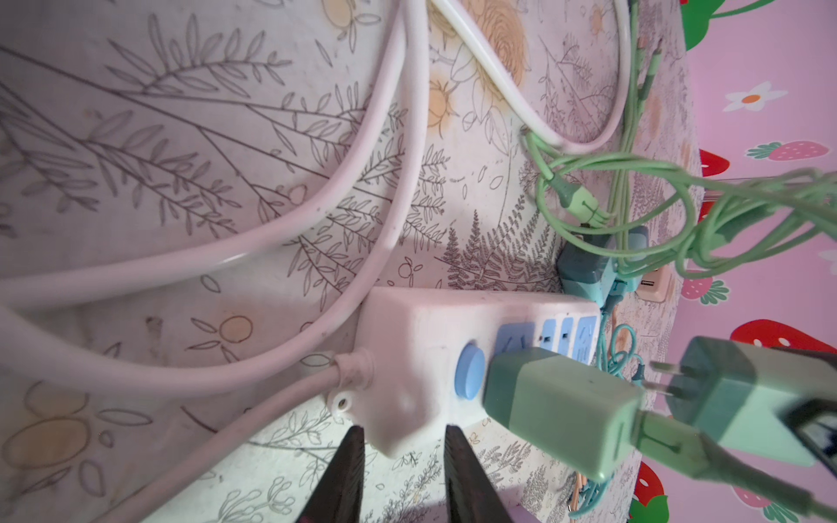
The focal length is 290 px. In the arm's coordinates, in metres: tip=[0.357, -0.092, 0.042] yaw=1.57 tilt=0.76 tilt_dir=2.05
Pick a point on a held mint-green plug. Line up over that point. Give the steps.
Held mint-green plug: pixel (733, 393)
Going straight down, the gripper lands at: (407, 436)
Offset right in the picture ≈ 0.099 m
Offset up in the picture ≈ 0.006 m
Picture right, in the arm's axes = (cos(yaw), sin(yaw)) = (cos(1.57), sin(1.57)) = (0.001, 1.000)
Picture up, in the arm's axes = (-sin(yaw), cos(yaw)) = (-1.000, 0.001)
Move = offset right · picture right + offset up · picture up = 0.099 · (0.001, 1.000) + 0.006 · (-1.000, 0.001) = (-0.006, 0.099) m
Goal = tip + move = (0.357, -0.092) + (-0.006, 0.099) = (0.351, 0.007) m
Distance to move = √((-0.006)² + 0.099²) = 0.099 m
Lined up before moving (within 0.02 m)? 0.099 ≥ 0.02, so no
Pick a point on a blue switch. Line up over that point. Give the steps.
Blue switch: pixel (468, 371)
Going straight down, the gripper lands at: (407, 436)
Offset right in the picture ≈ 0.025 m
Offset up in the picture ≈ 0.014 m
Picture right, in the arm's axes = (cos(yaw), sin(yaw)) = (cos(1.57), sin(1.57)) = (0.001, 1.000)
Picture up, in the arm's axes = (-sin(yaw), cos(yaw)) = (-1.000, 0.001)
Move = offset right · picture right + offset up · picture up = 0.025 · (0.001, 1.000) + 0.014 · (-1.000, 0.001) = (-0.014, 0.025) m
Goal = tip + move = (0.357, -0.092) + (-0.014, 0.025) = (0.343, -0.067) m
Distance to move = √((-0.014)² + 0.025²) = 0.029 m
Lined up before moving (within 0.02 m)? 0.029 ≥ 0.02, so no
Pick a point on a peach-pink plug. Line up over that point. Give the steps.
Peach-pink plug: pixel (654, 285)
Going straight down, the gripper lands at: (407, 436)
Offset right in the picture ≈ 0.379 m
Offset up in the picture ≈ -0.003 m
Picture right, in the arm's axes = (cos(yaw), sin(yaw)) = (cos(1.57), sin(1.57)) = (0.001, 1.000)
Picture up, in the arm's axes = (-sin(yaw), cos(yaw)) = (-1.000, 0.001)
Move = offset right · picture right + offset up · picture up = 0.379 · (0.001, 1.000) + (-0.003) · (-1.000, 0.001) = (0.003, 0.379) m
Goal = tip + move = (0.357, -0.092) + (0.003, 0.379) = (0.360, 0.287) m
Distance to move = √(0.003² + 0.379²) = 0.379 m
Lined up before moving (within 0.02 m)? 0.379 ≥ 0.02, so no
